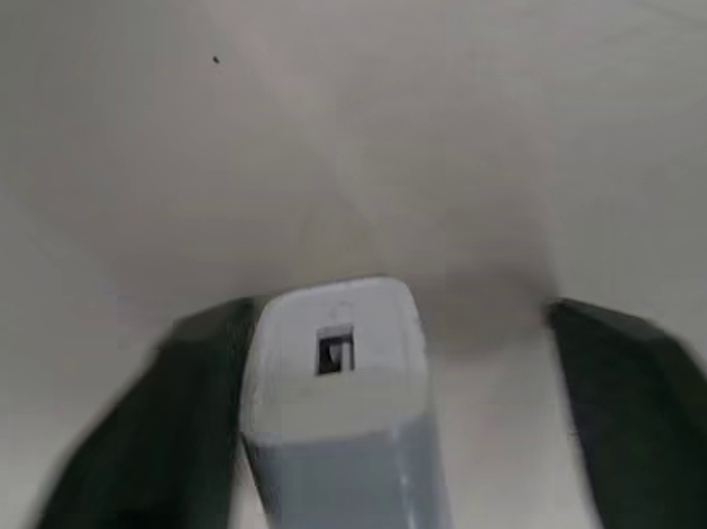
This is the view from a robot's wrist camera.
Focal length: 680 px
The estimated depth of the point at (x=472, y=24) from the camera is 9.0 cm.
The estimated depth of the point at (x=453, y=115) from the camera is 9.4 cm.
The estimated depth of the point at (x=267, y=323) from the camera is 9.8 cm.
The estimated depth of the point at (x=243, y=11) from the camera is 8.8 cm.
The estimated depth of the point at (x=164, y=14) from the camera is 8.8 cm.
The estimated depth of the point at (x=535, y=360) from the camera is 11.0 cm.
